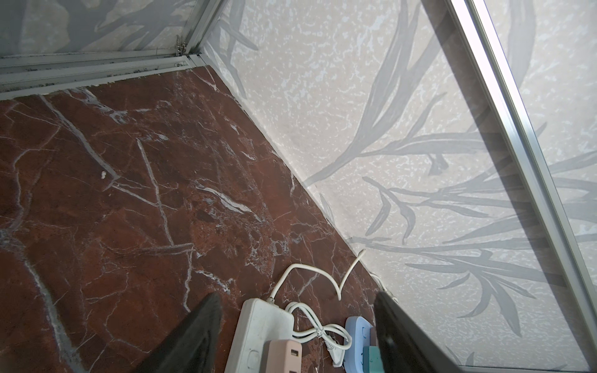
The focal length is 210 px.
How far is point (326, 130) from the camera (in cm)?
47.2
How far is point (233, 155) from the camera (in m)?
0.39
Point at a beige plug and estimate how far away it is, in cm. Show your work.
Position in the image: (284, 352)
Endpoints: (267, 356), (301, 356)
Apparent size = 301 - 267 = 34 px
Real size ~ 4.1 cm
Distance = focal length * real size / apparent size = 210 * 4.1 / 34 = 25.3 cm
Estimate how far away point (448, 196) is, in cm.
45.6
